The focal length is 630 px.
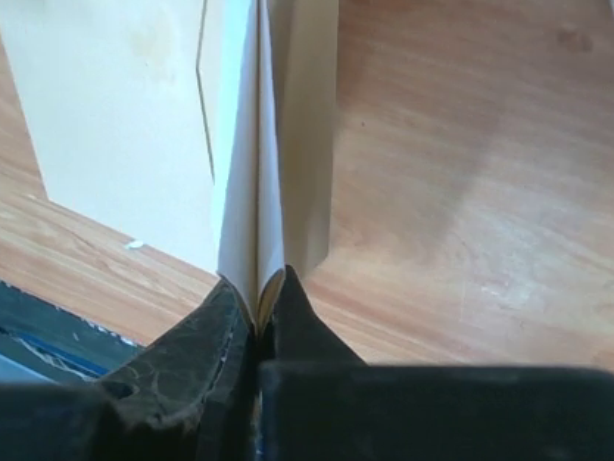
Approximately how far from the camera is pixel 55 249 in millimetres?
330

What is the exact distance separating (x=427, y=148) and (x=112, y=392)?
13.1 cm

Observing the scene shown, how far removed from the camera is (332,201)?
21.6cm

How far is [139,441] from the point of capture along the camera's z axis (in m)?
0.045

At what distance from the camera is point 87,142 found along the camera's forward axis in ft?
0.815

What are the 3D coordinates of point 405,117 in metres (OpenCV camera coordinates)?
(0.028, -0.032, 0.179)

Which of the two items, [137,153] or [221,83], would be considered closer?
[221,83]

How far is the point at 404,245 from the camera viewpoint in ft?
0.716

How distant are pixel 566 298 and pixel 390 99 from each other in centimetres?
8.9

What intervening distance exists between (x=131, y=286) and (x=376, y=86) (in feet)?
0.648

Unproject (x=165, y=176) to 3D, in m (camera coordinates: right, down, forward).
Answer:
(-0.055, -0.021, 0.243)

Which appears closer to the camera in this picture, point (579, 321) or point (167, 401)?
point (167, 401)

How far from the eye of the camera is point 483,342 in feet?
0.789

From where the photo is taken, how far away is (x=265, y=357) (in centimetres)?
9.6

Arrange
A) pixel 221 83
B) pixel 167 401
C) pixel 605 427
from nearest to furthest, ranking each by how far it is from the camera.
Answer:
1. pixel 605 427
2. pixel 167 401
3. pixel 221 83

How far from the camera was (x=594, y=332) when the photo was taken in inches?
8.37

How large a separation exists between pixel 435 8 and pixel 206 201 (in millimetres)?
124

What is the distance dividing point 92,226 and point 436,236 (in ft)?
0.554

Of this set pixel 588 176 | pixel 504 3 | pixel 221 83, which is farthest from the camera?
pixel 221 83

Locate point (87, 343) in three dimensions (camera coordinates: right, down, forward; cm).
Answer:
(-14.2, 7.3, 40.8)

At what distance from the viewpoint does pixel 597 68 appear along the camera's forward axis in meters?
0.147

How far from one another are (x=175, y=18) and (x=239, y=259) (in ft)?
0.330
